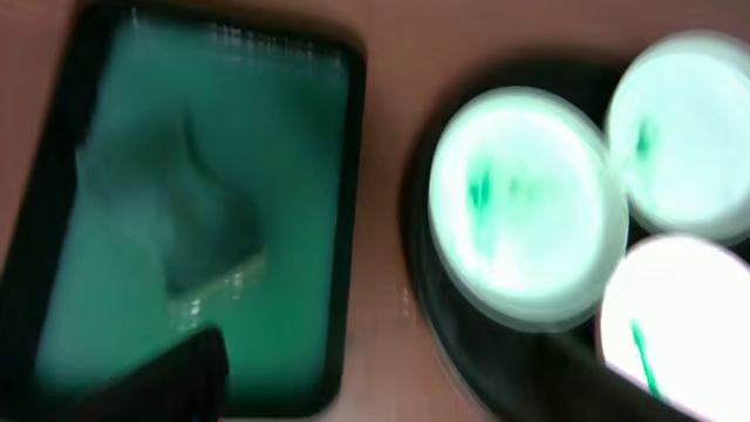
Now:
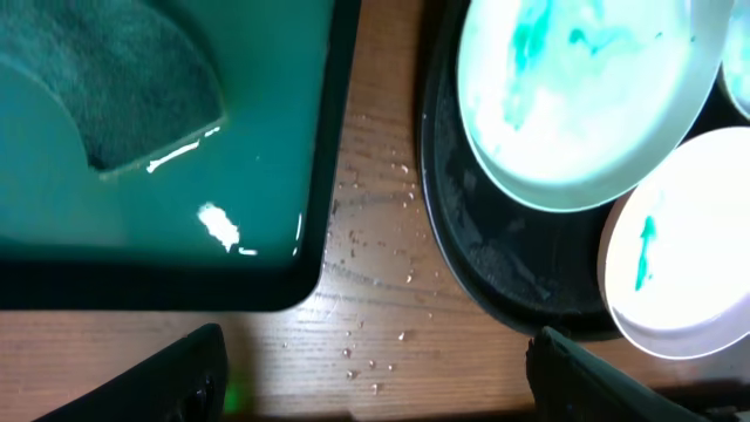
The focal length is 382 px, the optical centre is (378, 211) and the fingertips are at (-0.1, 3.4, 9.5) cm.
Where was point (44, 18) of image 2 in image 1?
[160, 203]
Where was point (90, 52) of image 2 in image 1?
[185, 218]
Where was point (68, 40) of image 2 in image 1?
[172, 212]
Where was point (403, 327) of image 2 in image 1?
out of view
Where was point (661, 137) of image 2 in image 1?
[608, 254]
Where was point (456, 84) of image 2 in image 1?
[433, 225]
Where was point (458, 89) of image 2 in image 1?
[436, 229]
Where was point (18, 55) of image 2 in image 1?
[138, 227]
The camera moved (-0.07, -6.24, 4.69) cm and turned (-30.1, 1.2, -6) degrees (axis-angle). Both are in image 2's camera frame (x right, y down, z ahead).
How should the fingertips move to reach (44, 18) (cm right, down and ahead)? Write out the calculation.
Match in image 1: (160, 203)
Lens distortion: small
Without the rotation = (160, 203) rotated by (30.1, -1.2, 6) degrees = (120, -54)
Disparity in x = 120 - 44 = 76 px
Pixels from centre = 120 - 378 = -258 px
Depth = (focal length * move right - pixels from centre * move ahead) / disparity = (382 * (-0.07) - (-258) * 4.69) / 76 = (-26.74 - (-1210.02)) / 76 = 1183.28 / 76 = 15.6 cm
Right of the camera ~ -13.8 cm
Down from the camera ~ -8.0 cm
Offset = (right, down, depth) - fingertips = (-13.8, -8.0, 15.6) - (-0.1, 3.4, 9.5) = (-13.7, -11.4, 6.1) cm
If I closed now, would that point be between the fingertips? no
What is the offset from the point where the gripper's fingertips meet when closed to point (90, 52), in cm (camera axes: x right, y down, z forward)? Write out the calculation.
Match in image 1: (185, 218)
Lens distortion: small
Without the rotation = (185, 218) rotated by (30.1, -1.2, 6) degrees = (155, -29)
Disparity in y = -29 - 52 = -81 px
Pixels from centre = -29 - 211 = -240 px
Depth = (focal length * move down - pixels from centre * move ahead) / disparity = (382 * (-6.24) - (-240) * 4.69) / (-81) = (-2383.68 - (-1125.6)) / (-81) = -1258.08 / (-81) = 15.5 cm
Right of the camera ~ -11.9 cm
Down from the camera ~ -6.5 cm
Offset = (right, down, depth) - fingertips = (-11.9, -6.5, 15.5) - (-0.1, 3.4, 9.5) = (-11.8, -9.9, 6.0) cm
If I closed now, would that point be between the fingertips? no
